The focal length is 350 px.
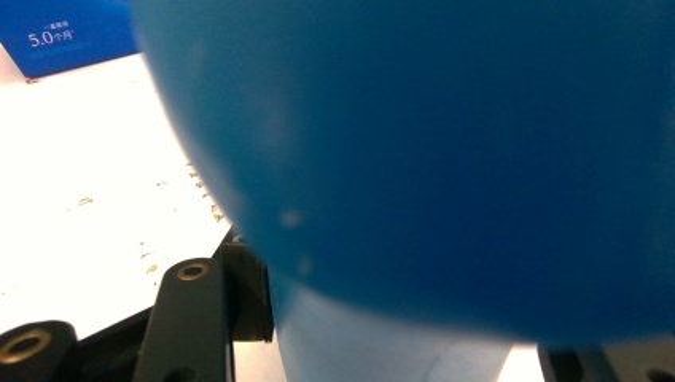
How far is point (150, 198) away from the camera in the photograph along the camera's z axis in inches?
8.33

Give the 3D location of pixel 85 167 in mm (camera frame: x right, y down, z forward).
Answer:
(-169, -15, 230)

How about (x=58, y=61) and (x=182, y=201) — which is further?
(x=58, y=61)

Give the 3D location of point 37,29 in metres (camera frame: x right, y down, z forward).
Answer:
(-0.255, -0.137, 0.293)

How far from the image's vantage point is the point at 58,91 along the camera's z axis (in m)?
0.298

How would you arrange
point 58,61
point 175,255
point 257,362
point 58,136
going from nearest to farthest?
point 257,362 < point 175,255 < point 58,136 < point 58,61

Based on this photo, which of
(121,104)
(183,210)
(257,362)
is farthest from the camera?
(121,104)

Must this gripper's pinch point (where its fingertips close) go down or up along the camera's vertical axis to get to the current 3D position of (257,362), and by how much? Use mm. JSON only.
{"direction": "down", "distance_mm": 66}

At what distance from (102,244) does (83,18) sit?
23.9cm

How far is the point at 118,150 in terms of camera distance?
0.243 metres

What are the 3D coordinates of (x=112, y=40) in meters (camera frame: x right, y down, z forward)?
(-0.215, -0.144, 0.328)

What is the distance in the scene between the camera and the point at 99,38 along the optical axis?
0.322m

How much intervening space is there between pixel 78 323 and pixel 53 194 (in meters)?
0.100

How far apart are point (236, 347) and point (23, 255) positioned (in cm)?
13.3

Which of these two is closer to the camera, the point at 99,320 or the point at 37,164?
the point at 99,320

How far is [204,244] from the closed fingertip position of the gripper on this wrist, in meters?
0.113

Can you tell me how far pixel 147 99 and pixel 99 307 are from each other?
0.611ft

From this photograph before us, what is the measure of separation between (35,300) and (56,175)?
0.311ft

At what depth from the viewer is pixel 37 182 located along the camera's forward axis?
0.727 feet

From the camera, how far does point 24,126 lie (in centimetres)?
26.3

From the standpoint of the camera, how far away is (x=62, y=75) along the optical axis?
0.317 meters

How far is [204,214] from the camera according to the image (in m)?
0.203

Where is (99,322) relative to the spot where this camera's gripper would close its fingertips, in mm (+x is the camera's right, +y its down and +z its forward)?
(-119, 54, 46)

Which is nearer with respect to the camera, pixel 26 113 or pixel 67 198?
pixel 67 198

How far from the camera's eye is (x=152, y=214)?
0.203 meters

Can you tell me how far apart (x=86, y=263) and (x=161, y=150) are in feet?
0.301
